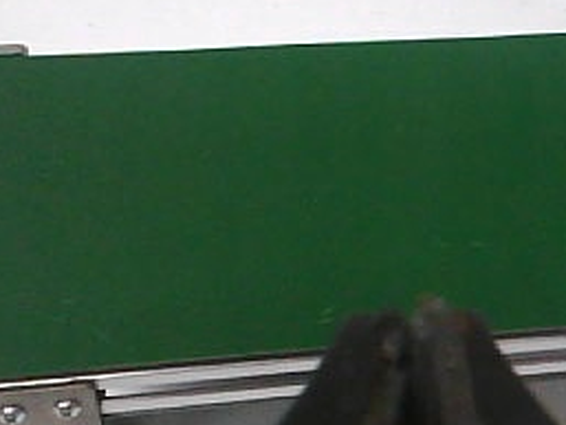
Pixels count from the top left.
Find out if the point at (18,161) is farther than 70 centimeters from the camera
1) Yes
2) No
2) No
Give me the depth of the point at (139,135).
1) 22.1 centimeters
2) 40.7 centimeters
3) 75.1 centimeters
2) 40.7 centimeters
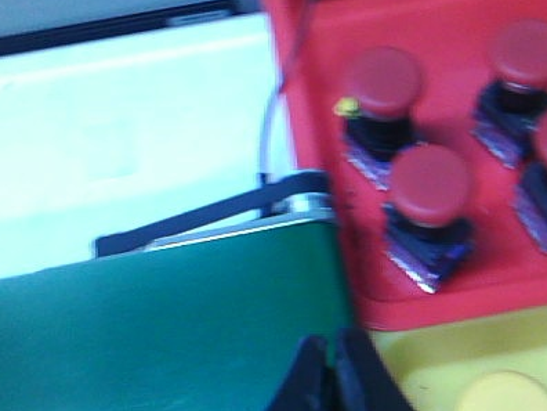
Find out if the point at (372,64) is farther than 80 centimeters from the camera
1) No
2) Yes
1) No
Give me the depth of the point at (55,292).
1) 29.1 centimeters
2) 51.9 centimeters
1) 29.1 centimeters
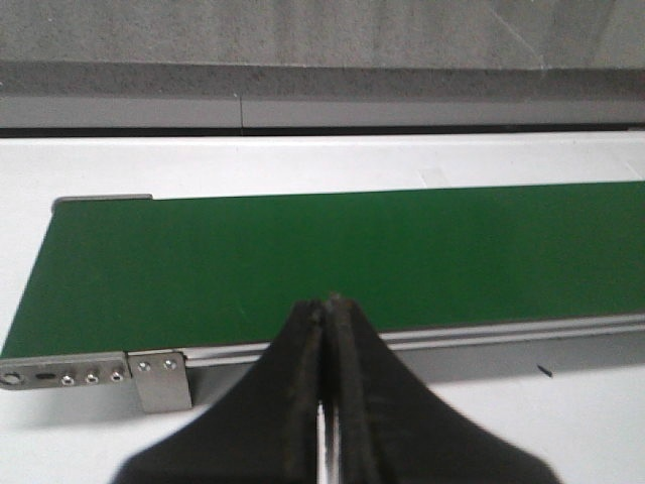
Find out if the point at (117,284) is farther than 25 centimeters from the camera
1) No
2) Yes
2) Yes
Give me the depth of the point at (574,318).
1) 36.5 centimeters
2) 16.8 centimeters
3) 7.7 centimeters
1) 36.5 centimeters
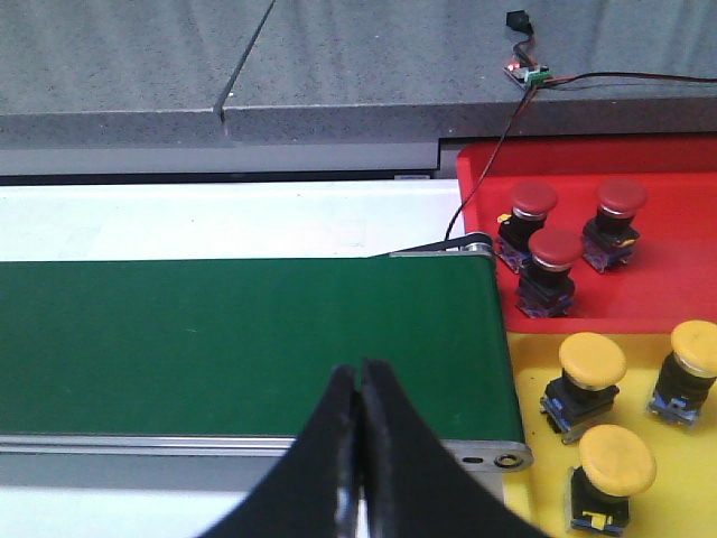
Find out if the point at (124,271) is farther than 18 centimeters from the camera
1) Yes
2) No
1) Yes
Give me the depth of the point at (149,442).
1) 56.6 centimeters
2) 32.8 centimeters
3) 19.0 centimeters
2) 32.8 centimeters
